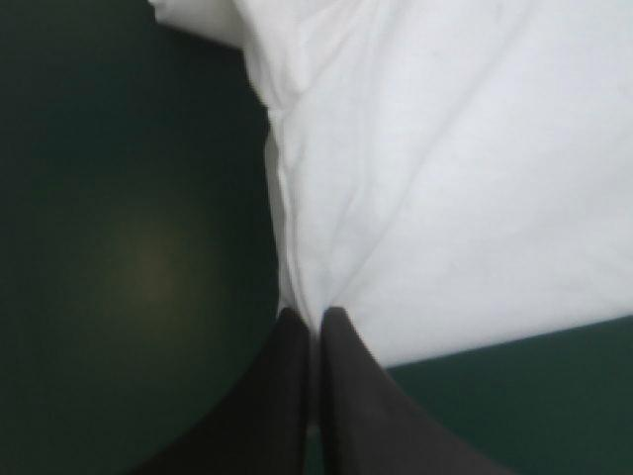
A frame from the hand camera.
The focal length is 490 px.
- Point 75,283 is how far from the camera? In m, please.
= 0.233
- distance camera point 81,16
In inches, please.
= 8.5
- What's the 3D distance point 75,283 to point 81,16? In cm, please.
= 12.1
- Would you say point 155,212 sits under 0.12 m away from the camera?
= no
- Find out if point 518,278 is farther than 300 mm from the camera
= no
